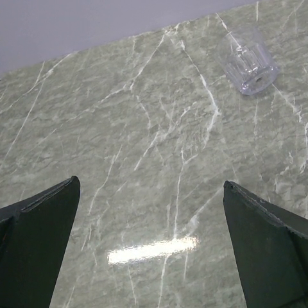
Query: Estimate the true distance between the point at (11,84) and the lone tumbler seen at (250,61). (Unit: cm)
Result: 52.9cm
Query: Need depth of the lone tumbler seen at (250,61) from the camera. (Unit: cm)
Result: 40.3cm
Query: I'd like the distance from the camera to the point at (299,203). (Unit: cm)
Result: 34.6cm
Query: What's the straight distance from the point at (208,126) over to the point at (105,246) in cm?
Result: 25.8cm
